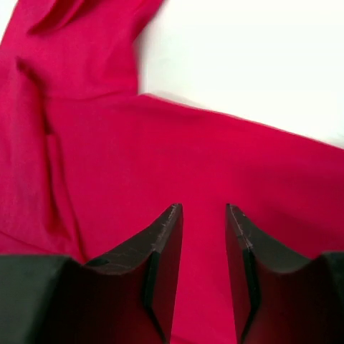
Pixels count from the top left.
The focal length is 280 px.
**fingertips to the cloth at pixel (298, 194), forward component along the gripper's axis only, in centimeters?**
2.4

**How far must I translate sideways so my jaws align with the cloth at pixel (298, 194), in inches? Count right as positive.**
2.4

